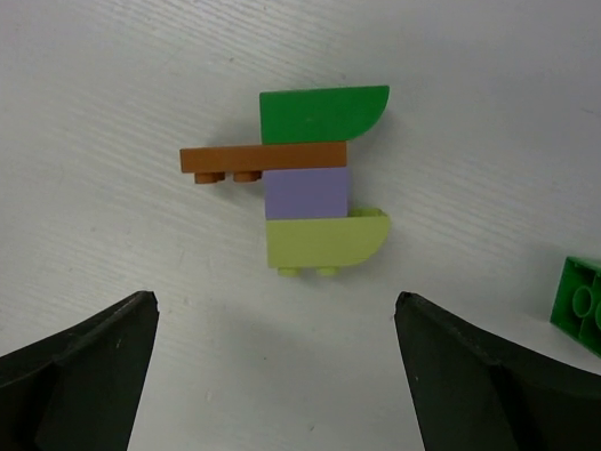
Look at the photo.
A scanner reads this picture one horizontal line at a time, beginning with the bottom line. Which of the green brick at x=599, y=303 or the purple brick at x=296, y=192 does it reach first?
the green brick
If a cover slid in from the right edge of the image, would the purple brick at x=296, y=192 be hidden before or after the green brick at x=599, y=303?
after
